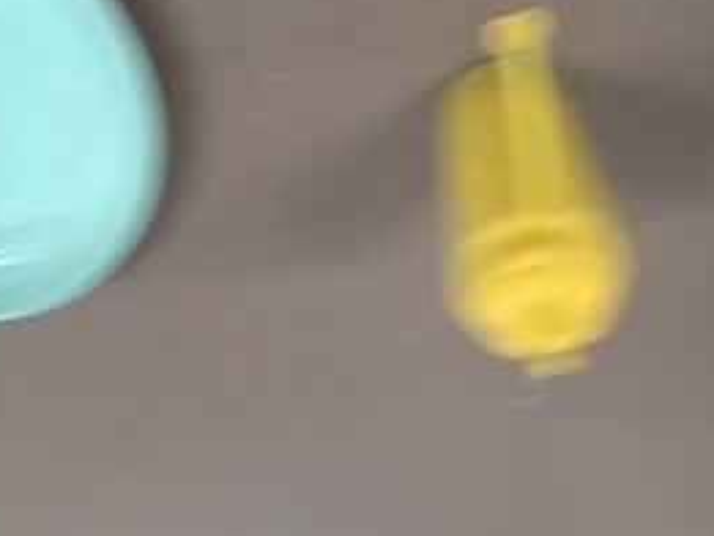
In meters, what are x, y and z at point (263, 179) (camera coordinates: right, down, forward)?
(-0.040, -0.038, 0.461)

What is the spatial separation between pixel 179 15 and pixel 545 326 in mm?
207

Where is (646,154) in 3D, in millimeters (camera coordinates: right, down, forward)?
(121, -47, 441)

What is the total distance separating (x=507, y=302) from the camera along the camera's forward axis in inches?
12.27

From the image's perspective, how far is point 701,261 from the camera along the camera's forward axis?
466 mm

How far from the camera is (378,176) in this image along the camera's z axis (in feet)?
1.496

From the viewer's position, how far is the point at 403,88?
0.435m

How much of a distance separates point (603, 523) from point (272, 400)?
0.612 feet

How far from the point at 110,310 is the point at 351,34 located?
179mm

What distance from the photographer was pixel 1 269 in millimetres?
478

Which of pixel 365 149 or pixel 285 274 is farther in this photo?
pixel 285 274

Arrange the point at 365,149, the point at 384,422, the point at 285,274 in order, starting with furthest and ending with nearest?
the point at 384,422 → the point at 285,274 → the point at 365,149

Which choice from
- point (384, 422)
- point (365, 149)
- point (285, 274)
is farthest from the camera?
point (384, 422)

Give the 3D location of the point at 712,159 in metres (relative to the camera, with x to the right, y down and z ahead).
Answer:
(0.148, -0.045, 0.440)

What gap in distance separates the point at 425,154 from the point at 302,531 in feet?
0.761

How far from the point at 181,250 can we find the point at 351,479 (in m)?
0.155

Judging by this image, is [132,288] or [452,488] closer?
[132,288]

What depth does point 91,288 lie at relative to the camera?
0.495 metres

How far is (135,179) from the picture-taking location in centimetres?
44.4

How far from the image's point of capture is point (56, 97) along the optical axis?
1.443 feet

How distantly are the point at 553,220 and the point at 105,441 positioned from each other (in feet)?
1.049

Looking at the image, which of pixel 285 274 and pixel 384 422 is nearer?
pixel 285 274

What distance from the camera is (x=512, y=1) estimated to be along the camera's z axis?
41.3cm
